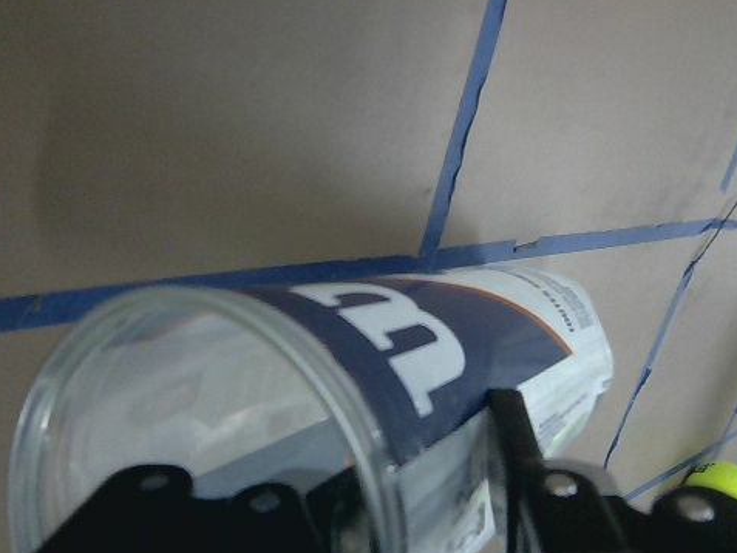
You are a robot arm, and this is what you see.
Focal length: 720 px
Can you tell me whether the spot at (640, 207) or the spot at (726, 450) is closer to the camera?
the spot at (640, 207)
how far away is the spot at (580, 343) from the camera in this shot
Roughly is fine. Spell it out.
two hundred millimetres
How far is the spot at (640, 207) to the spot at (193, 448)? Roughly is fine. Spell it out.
two hundred sixty-six millimetres
